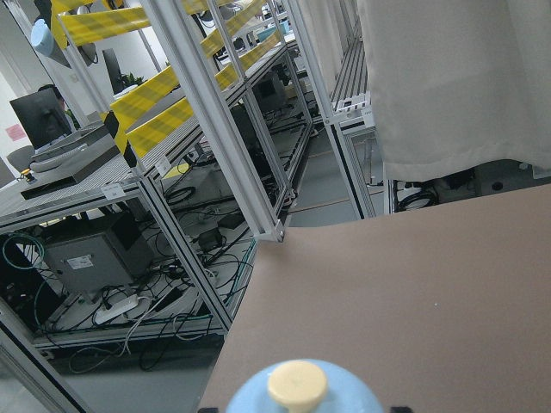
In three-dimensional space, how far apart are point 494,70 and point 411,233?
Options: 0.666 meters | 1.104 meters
0.666 meters
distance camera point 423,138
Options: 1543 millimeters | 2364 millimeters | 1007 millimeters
1007 millimeters
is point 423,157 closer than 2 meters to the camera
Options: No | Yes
Yes
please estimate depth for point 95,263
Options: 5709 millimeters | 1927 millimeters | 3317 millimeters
1927 millimeters
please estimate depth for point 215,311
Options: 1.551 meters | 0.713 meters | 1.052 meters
1.551 meters
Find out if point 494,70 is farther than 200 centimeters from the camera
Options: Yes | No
No
